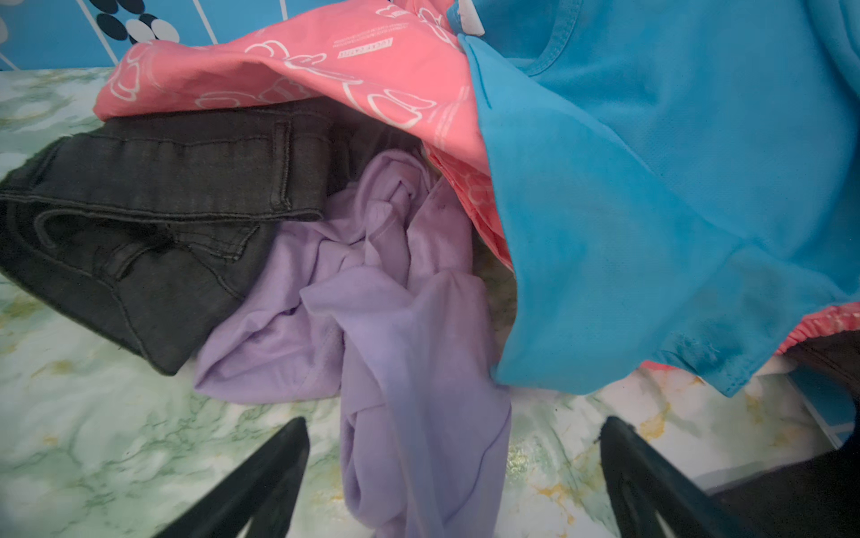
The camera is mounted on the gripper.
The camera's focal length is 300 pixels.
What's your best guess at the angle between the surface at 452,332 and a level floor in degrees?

52 deg.

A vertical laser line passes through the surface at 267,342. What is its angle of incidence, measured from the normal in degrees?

20 deg.

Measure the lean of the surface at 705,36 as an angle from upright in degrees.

47 deg.

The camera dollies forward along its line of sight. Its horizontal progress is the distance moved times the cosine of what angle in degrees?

62 deg.

